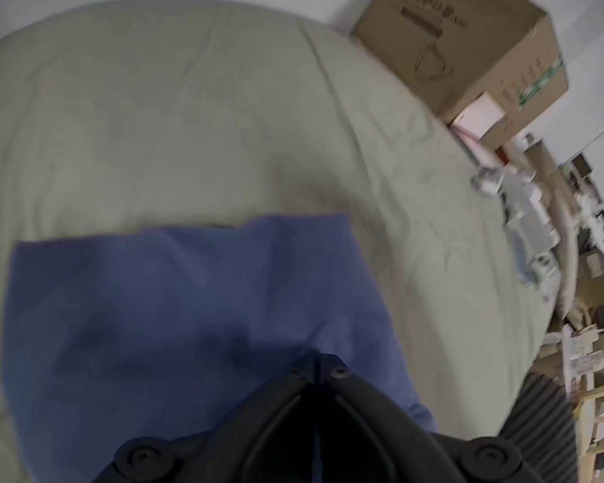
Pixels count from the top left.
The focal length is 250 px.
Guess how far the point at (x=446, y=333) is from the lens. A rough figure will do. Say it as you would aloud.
eight inches
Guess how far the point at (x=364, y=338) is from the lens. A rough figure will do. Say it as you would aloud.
six inches
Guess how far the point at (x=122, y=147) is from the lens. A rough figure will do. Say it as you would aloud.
six inches
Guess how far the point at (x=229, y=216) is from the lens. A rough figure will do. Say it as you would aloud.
seven inches
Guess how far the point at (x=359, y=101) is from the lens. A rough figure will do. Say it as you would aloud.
fifteen inches
